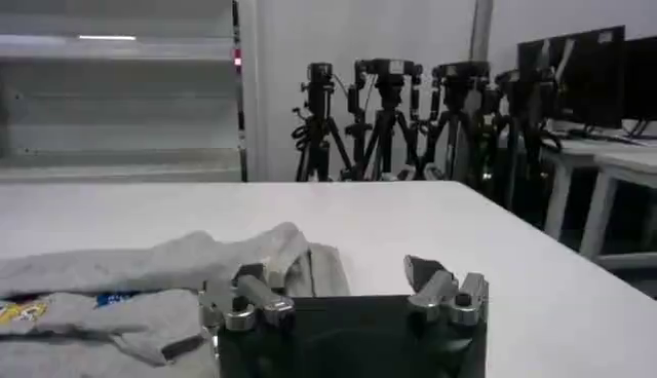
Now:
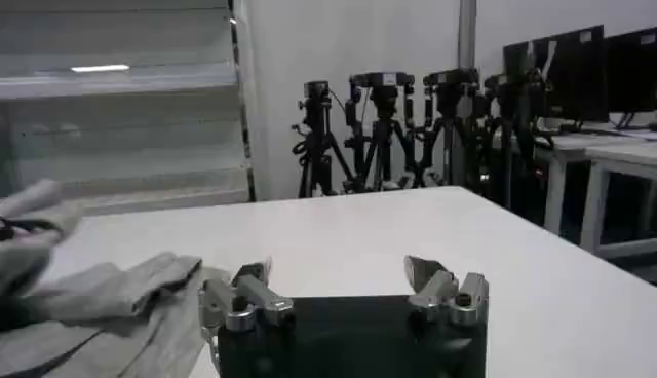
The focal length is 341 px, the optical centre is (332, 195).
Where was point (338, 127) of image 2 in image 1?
[339, 113]
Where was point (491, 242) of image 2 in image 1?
[485, 241]
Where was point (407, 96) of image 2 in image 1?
[413, 86]
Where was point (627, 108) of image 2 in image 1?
[642, 116]
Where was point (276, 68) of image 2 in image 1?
[282, 48]
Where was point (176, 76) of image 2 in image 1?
[173, 47]
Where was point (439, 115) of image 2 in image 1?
[446, 109]
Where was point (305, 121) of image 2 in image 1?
[306, 104]
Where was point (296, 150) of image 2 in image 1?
[295, 134]
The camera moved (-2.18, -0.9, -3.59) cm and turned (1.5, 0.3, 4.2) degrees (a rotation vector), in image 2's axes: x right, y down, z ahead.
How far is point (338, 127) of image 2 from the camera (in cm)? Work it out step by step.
Match in image 1: (339, 113)
Lens distortion: small
Without the rotation = (339, 113) rotated by (-1.5, -0.3, -4.2) degrees = (332, 122)
Disparity in x = 332 - 338 = -6 px, too small to triangulate
Depth: about 164.6 cm
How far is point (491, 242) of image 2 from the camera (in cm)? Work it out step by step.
Match in image 1: (485, 241)
Lens distortion: small
Without the rotation = (485, 241) rotated by (-1.5, -0.3, -4.2) degrees = (487, 239)
Disparity in x = 487 - 491 = -4 px, too small to triangulate
Depth: about 47.0 cm
